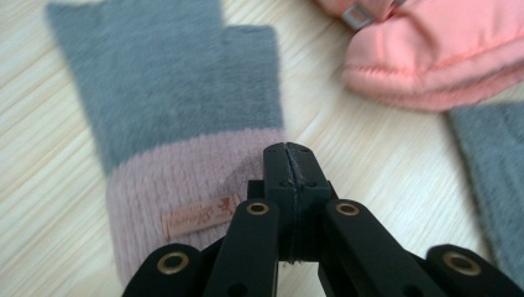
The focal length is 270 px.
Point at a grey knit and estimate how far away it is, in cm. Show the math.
Location: (177, 76)
Edge pixels: (79, 89), (274, 36)
Size in pixels = sqrt((274 - 79)^2 + (89 - 36)^2) = 202 px
Physical size: about 11.0 cm
Distance = focal length * physical size / size in pixels = 270 * 11.0 / 202 = 14.7 cm
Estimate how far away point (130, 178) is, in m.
0.127
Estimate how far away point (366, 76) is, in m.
0.116
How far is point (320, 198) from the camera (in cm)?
7.8
